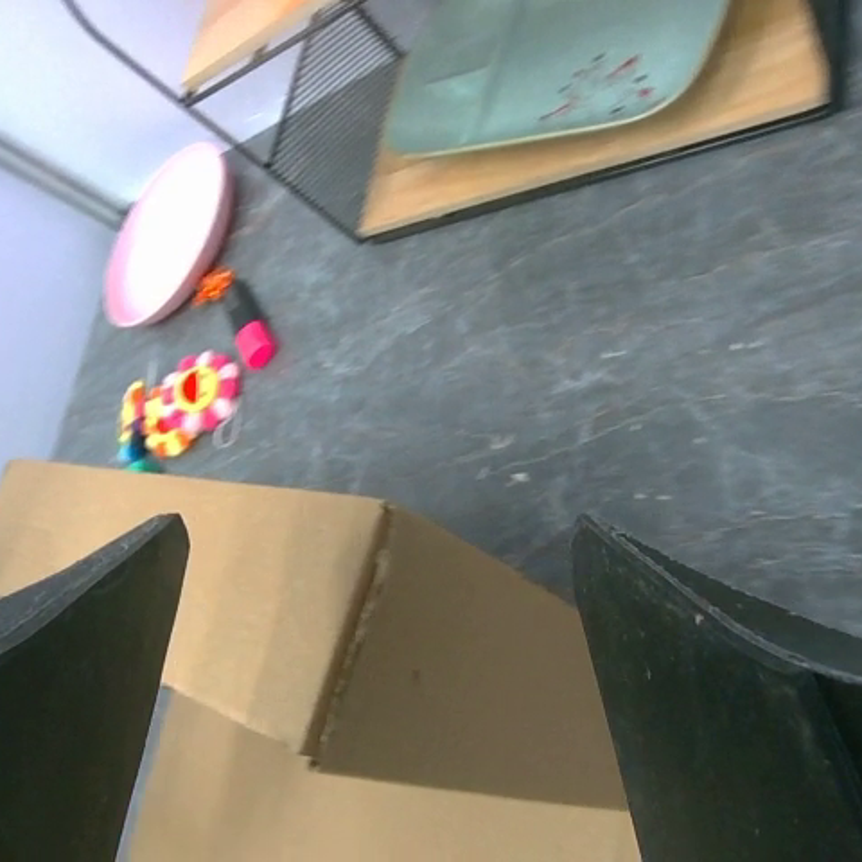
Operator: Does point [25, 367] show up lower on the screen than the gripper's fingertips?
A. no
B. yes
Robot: A
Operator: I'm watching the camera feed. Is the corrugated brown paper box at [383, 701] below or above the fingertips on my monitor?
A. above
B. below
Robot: B
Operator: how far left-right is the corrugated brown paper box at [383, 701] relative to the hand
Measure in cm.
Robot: right 0.1 centimeters
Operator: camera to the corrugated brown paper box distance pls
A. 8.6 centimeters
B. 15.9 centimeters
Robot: B
